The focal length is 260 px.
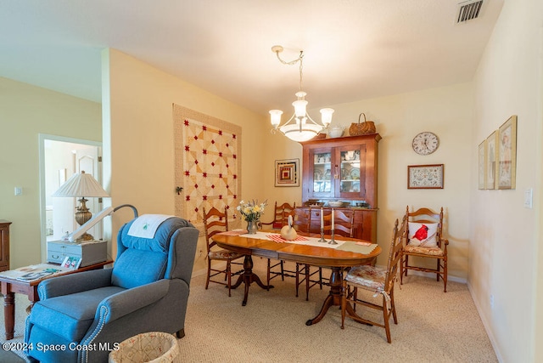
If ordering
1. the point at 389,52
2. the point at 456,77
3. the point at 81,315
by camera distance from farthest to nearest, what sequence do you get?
1. the point at 456,77
2. the point at 389,52
3. the point at 81,315

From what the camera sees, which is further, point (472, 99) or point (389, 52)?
point (472, 99)

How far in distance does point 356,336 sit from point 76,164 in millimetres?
4844

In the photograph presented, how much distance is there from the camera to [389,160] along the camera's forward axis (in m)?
4.01

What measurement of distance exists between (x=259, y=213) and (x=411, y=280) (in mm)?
2264

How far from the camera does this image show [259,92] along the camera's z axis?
153 inches

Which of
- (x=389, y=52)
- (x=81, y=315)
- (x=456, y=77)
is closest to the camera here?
(x=81, y=315)

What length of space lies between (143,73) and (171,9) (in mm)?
1169

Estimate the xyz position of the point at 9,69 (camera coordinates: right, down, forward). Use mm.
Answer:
(-3066, -1312, 3094)

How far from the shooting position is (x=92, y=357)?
150cm

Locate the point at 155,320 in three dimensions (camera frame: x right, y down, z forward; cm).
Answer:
(-83, 99, 190)

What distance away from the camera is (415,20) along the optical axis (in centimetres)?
219

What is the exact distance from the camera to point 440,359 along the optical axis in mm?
1891

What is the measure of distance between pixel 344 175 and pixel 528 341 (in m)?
2.92

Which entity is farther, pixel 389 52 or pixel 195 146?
pixel 195 146

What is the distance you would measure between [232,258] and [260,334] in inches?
38.6

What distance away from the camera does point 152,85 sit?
10.3 feet

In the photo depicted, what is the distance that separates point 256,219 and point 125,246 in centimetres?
135

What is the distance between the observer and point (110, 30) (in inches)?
92.8

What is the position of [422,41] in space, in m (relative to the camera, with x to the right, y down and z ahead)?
(1.42, -1.32, 2.49)

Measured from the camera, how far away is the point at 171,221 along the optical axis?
216cm

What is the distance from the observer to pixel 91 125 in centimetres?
421

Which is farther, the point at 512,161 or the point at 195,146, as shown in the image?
the point at 195,146
